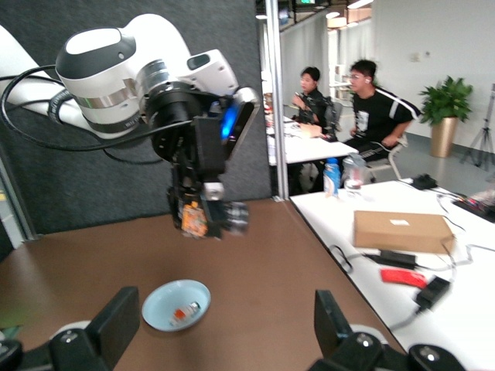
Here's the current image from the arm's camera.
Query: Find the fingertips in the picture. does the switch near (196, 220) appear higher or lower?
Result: Higher
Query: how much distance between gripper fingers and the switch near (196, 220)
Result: Roughly 21.5 centimetres
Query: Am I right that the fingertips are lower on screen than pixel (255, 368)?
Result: No
